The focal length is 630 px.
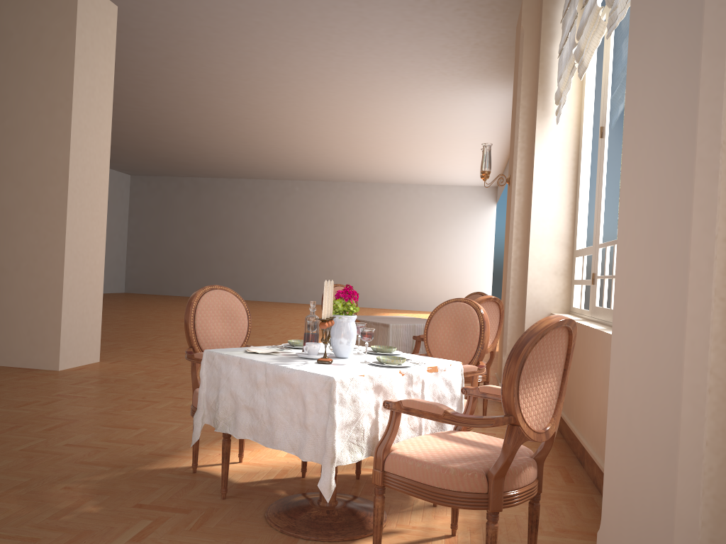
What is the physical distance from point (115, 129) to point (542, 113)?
11.6 m

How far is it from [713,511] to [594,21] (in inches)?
129

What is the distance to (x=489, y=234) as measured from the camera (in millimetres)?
19543

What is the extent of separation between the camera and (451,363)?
8.58 feet

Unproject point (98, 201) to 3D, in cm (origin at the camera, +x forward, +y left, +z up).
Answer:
(624, 262, 78)

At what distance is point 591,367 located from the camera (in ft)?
11.4

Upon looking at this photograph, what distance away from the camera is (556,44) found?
514 cm

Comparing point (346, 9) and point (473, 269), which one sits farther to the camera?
point (473, 269)

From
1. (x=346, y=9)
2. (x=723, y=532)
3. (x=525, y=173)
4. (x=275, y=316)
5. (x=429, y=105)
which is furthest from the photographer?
(x=275, y=316)

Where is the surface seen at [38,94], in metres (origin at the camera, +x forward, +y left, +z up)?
(5.79, 2.99, 1.71)

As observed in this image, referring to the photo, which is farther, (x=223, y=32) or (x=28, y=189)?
(x=223, y=32)

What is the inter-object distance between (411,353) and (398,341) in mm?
160

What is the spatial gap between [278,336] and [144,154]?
9563 mm

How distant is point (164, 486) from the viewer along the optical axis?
2.89m

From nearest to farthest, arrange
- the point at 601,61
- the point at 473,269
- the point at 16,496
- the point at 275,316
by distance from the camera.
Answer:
the point at 16,496 → the point at 601,61 → the point at 275,316 → the point at 473,269

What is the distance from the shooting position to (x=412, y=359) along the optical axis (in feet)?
8.74

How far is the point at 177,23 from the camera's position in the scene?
7747 millimetres

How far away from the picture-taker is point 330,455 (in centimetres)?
208

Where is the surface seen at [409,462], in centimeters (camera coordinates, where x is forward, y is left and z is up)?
(207, -15, -60)

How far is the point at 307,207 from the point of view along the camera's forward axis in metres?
20.4

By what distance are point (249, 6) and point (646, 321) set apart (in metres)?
6.86

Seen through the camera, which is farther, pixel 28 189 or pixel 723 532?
pixel 28 189

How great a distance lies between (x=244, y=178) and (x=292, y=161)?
13.6ft
